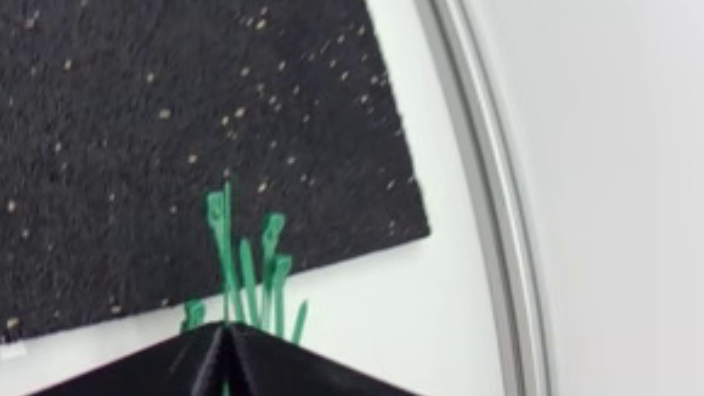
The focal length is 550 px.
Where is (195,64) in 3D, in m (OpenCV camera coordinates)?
(-0.096, -0.084, 0.329)

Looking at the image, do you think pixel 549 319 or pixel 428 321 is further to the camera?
pixel 549 319

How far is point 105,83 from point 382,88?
0.220 metres

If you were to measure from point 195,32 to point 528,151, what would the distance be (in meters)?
0.322

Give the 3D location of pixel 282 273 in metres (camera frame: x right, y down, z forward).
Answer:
(-0.031, 0.034, 0.246)

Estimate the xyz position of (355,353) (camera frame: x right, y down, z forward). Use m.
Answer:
(0.005, 0.110, 0.385)

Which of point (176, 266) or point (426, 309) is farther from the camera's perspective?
point (426, 309)

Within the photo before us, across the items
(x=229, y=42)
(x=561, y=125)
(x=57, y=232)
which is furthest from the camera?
(x=561, y=125)

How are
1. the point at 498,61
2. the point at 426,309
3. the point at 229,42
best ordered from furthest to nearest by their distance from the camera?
1. the point at 498,61
2. the point at 426,309
3. the point at 229,42

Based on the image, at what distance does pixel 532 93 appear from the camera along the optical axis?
49.1 cm

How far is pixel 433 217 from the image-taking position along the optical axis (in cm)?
46.3

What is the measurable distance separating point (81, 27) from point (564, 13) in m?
0.393

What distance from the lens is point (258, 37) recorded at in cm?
36.5

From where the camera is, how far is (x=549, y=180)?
0.491 meters

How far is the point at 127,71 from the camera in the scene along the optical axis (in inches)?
11.74

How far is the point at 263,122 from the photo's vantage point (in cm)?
35.4

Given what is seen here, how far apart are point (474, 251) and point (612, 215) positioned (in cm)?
13.2

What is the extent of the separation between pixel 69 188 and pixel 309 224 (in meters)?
0.157

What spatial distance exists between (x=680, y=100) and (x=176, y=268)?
0.398 m

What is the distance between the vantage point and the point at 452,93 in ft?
1.649

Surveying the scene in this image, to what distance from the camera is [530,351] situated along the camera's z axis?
476mm

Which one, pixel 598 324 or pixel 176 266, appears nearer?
pixel 176 266

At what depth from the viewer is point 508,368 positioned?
1.623 feet
